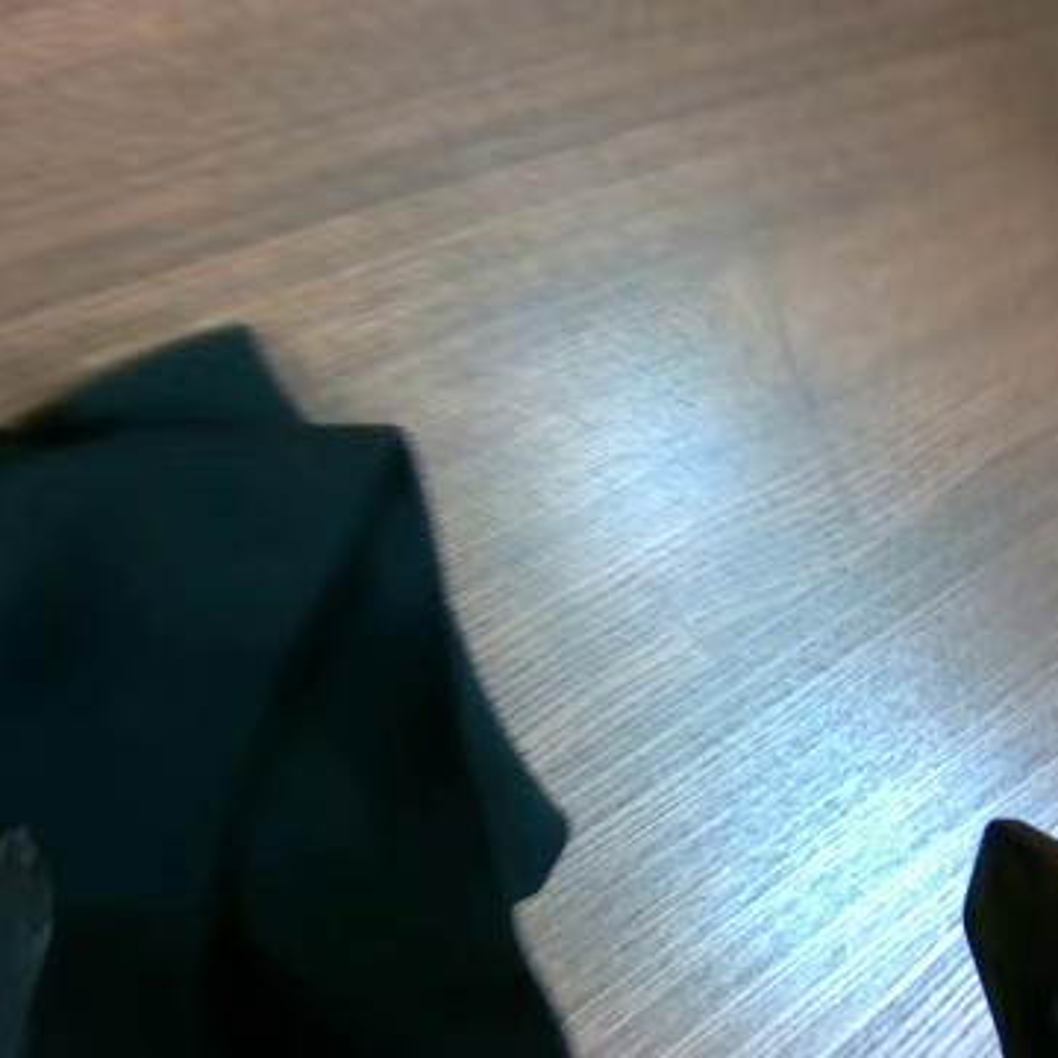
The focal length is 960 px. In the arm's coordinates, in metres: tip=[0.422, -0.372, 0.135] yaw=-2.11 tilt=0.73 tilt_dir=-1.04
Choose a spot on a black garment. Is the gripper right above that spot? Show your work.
Black garment: pixel (80, 627)
Where the gripper would land: (280, 769)
Offset right in the picture ~ -0.044 m
Offset up in the picture ~ 0.030 m
Picture right, in the arm's axes = (cos(yaw), sin(yaw)) = (cos(-2.11), sin(-2.11)) = (-0.513, -0.858)
Picture up, in the arm's axes = (-sin(yaw), cos(yaw)) = (0.858, -0.513)
Move = offset right * picture right + offset up * picture up = -0.044 * (-0.513, -0.858) + 0.030 * (0.858, -0.513) = (0.048, 0.022) m
Goal = tip + move = (0.422, -0.372) + (0.048, 0.022) = (0.470, -0.350) m
Length of the move = sqrt(0.048**2 + 0.022**2) = 0.053 m
Lined up (within 0.02 m)? 0.053 >= 0.02, so no
